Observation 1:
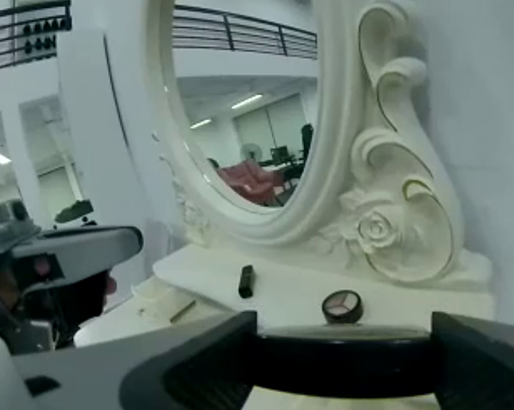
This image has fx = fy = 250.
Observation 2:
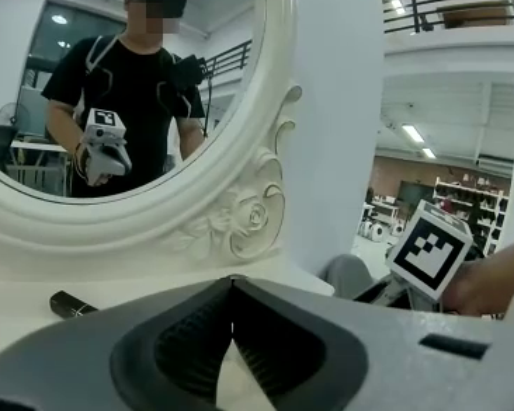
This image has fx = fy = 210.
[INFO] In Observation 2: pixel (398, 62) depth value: 2.119 metres
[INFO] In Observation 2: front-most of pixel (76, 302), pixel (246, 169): Pixel (76, 302)
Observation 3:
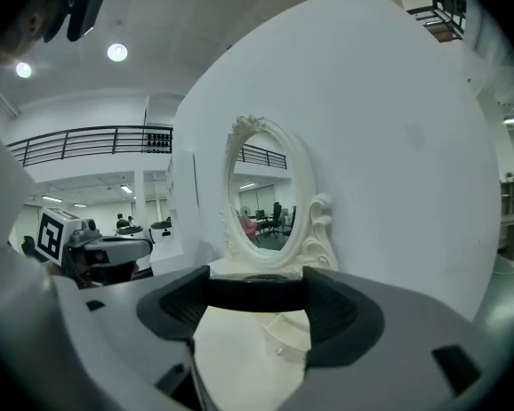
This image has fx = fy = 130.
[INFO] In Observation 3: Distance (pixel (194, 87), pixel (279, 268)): 2.384 metres
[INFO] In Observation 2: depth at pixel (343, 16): 0.429 metres
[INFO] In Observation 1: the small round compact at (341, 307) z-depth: 0.275 metres
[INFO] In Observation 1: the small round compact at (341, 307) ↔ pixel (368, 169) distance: 0.165 metres
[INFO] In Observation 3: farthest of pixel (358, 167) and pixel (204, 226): Pixel (204, 226)
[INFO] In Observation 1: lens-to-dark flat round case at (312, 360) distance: 0.074 metres
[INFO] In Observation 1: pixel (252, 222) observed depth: 0.457 metres
